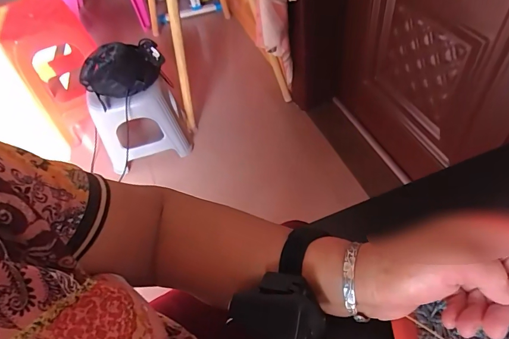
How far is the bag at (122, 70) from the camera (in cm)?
118.1
